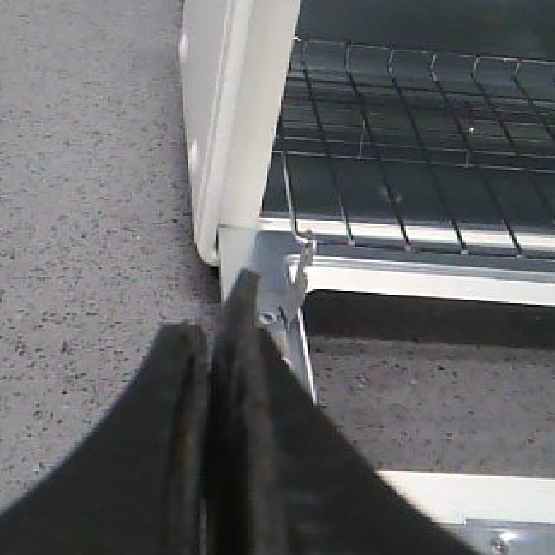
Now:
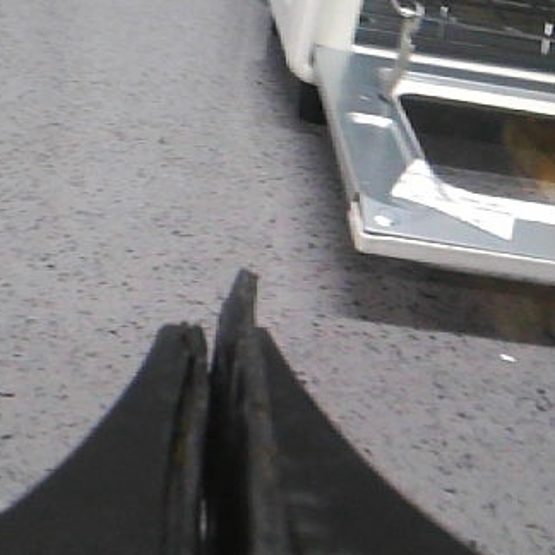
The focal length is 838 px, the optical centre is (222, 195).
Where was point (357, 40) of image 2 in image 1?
[264, 209]
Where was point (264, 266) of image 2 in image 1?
hidden
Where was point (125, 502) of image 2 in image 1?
on the gripper
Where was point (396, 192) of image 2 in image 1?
hidden
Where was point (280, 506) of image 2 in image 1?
on the gripper
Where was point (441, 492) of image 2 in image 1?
out of view
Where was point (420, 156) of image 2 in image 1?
hidden
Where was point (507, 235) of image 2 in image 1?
hidden
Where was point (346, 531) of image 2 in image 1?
on the gripper
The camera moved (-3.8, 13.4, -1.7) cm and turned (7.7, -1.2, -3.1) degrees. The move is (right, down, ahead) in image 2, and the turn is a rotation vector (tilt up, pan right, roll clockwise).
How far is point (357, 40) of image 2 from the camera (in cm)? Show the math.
In image 1: (264, 209)
Lens distortion: small
With the camera's turn undone = (264, 209) rotated by (-7.7, 1.2, 3.1) degrees = (278, 325)
Disparity in y = 325 - 40 = 285 px
Pixels from centre = 325 - 195 = 130 px
Depth = (focal length × move down - pixels from centre × move ahead) / disparity = (838 × 13.4 - 130 × (-1.7)) / 285 = (11229.2 - (-221)) / 285 = 11450.2 / 285 = 40.2 cm
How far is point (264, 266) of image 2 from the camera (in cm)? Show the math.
In image 1: hidden, so can't triangulate
Depth ≈ 28.8 cm
